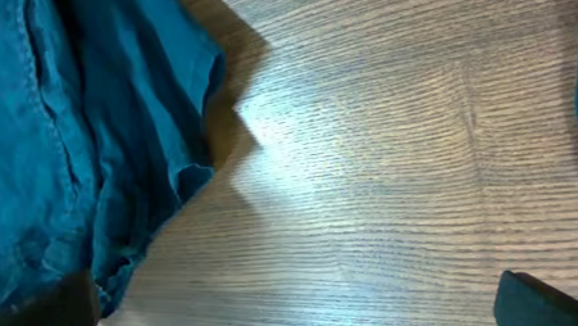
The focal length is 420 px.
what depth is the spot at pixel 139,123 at 9 in
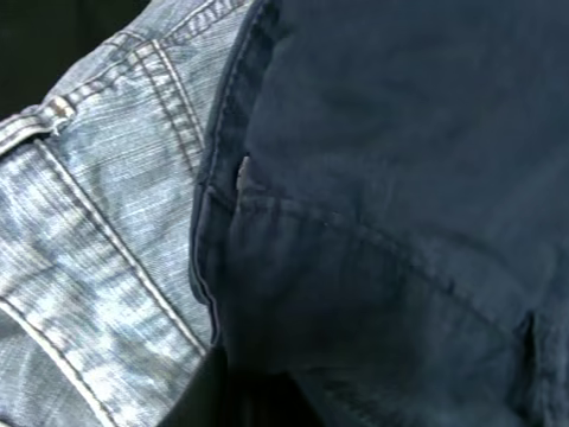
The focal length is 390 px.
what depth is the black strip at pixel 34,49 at 7 in
